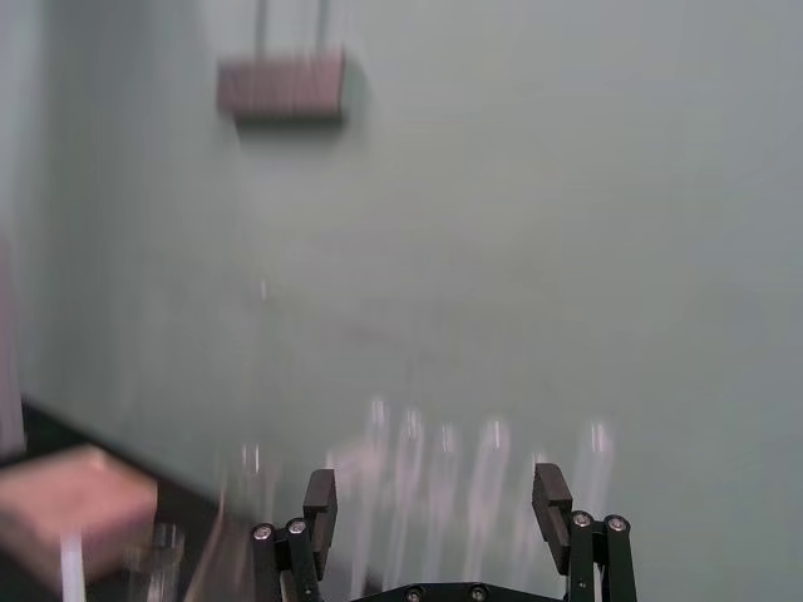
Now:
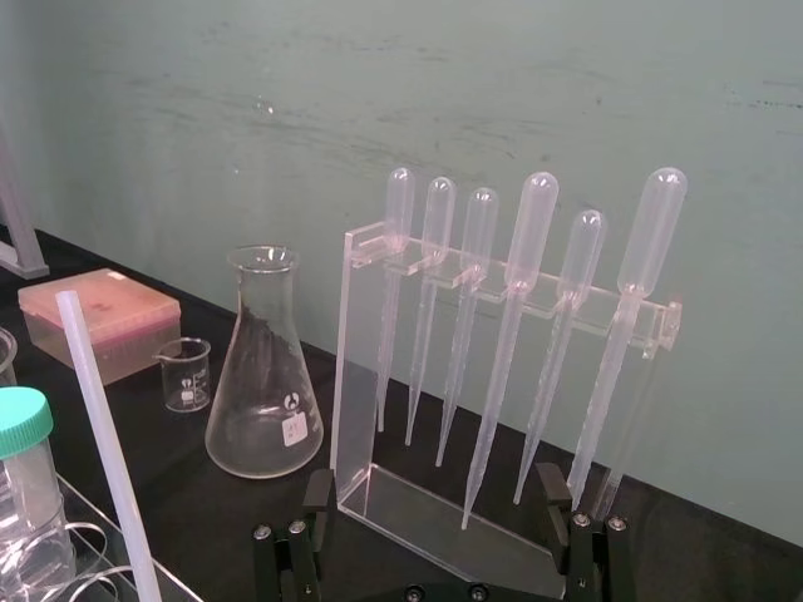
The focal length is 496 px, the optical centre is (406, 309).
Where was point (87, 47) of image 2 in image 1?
[102, 225]
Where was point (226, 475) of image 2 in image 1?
out of view
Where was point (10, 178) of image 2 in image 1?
[10, 357]
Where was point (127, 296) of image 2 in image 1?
[105, 484]
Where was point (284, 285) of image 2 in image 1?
[266, 490]
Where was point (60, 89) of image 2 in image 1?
[70, 258]
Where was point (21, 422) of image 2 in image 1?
out of view
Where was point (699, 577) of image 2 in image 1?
out of view
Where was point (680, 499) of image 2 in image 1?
out of view
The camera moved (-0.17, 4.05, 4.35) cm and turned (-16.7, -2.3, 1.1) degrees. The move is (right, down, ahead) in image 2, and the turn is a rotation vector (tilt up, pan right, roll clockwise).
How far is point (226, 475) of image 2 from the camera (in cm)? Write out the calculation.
In image 1: out of view, so can't triangulate
Depth by eye ≈ 34.7 cm
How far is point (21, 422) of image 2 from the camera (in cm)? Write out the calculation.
In image 1: out of view, so can't triangulate
Depth by eye ≈ 19.4 cm
